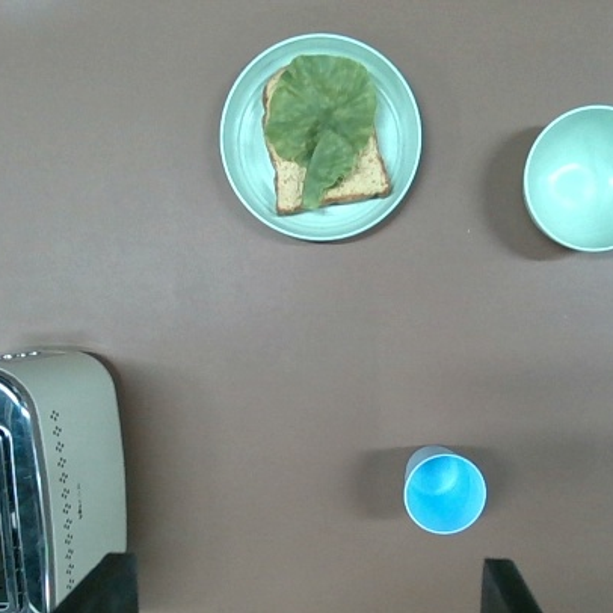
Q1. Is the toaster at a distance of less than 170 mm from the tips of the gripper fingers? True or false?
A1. False.

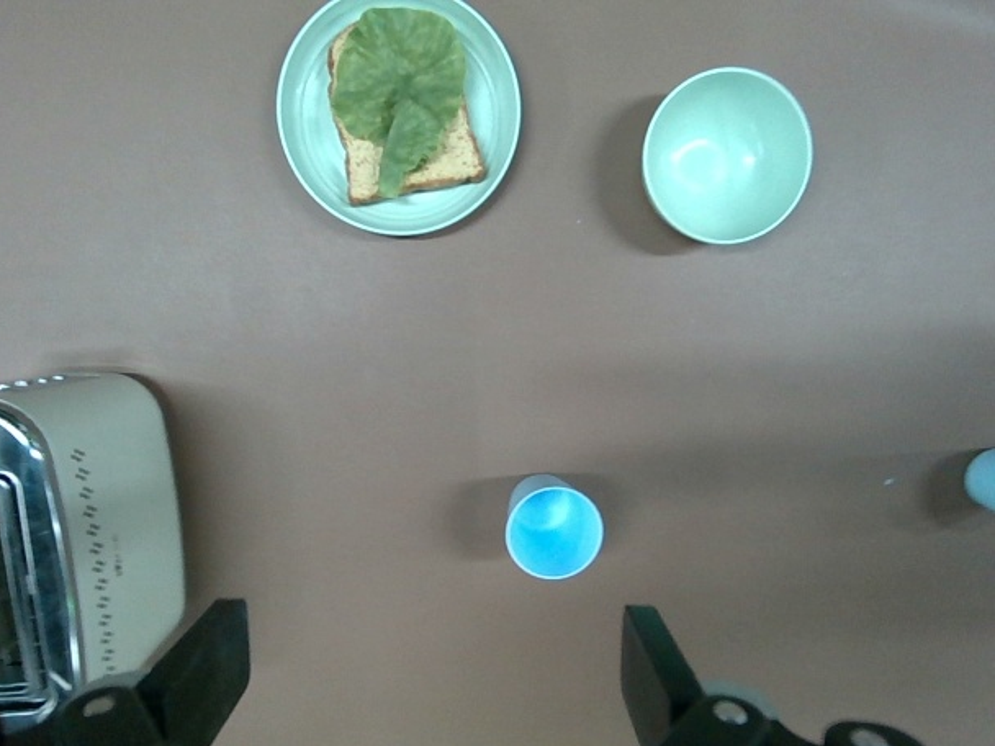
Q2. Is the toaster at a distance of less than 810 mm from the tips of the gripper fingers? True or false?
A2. True.

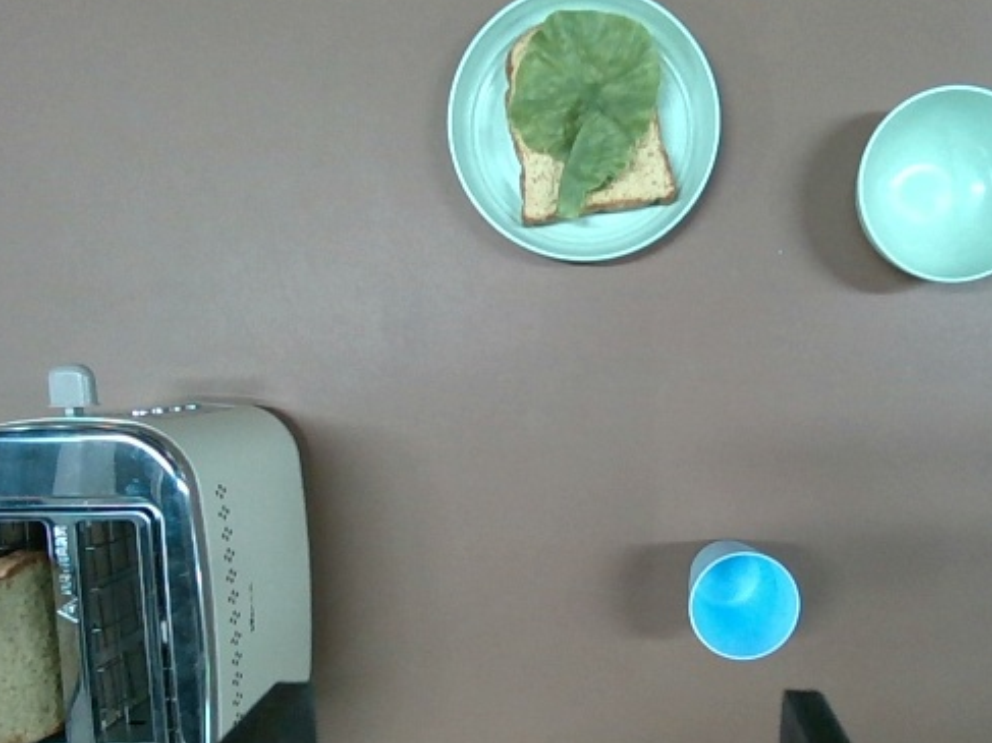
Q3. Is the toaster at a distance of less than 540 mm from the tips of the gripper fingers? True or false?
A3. True.

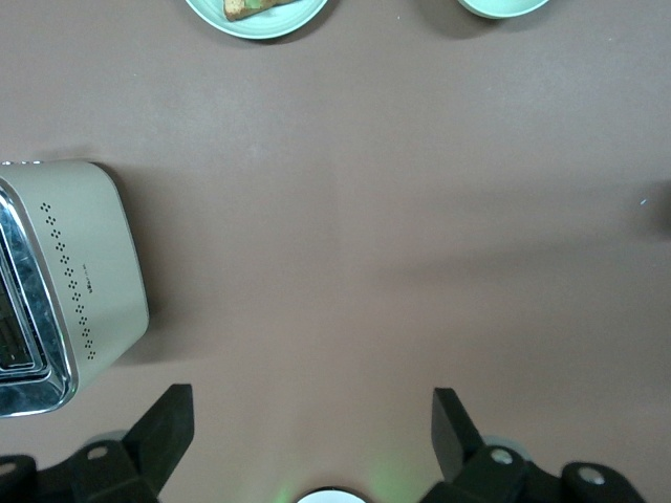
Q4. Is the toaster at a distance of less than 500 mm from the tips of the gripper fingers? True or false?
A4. True.

